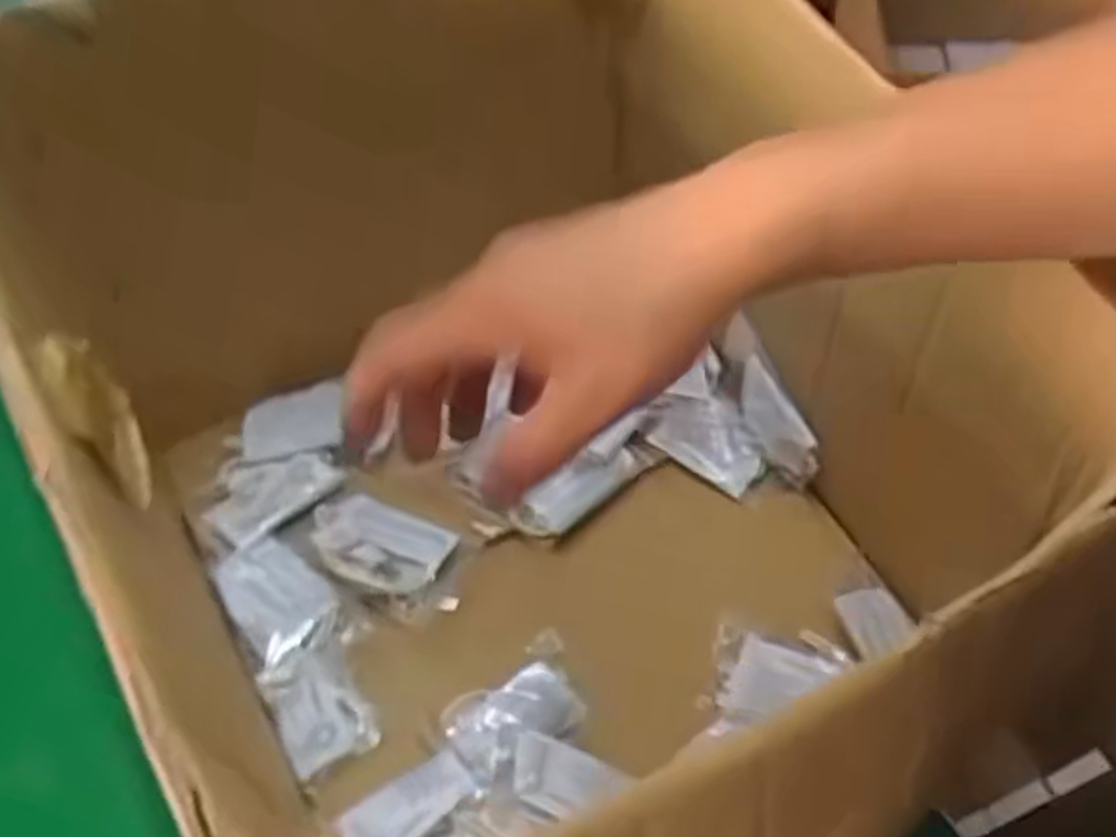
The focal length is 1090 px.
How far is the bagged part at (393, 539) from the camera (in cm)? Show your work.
Opposite edges: (314, 511), (445, 567)
Actual size ≈ 8.2 cm
Size in the image = sqrt((445 - 314)^2 + (567 - 511)^2) = 142 px
Depth = focal length * actual size / size in the image = 1090 * 8.2 / 142 = 62.9 cm
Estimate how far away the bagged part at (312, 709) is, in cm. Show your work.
Opposite edges: (289, 659), (344, 761)
Actual size ≈ 6.1 cm
Size in the image = sqrt((344 - 289)^2 + (761 - 659)^2) = 116 px
Depth = focal length * actual size / size in the image = 1090 * 6.1 / 116 = 57.3 cm
